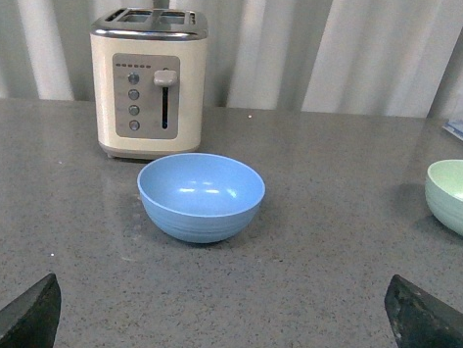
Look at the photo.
Input: would 14 cm of forward travel leave the gripper short of the blue bowl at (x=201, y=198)
Output: Yep.
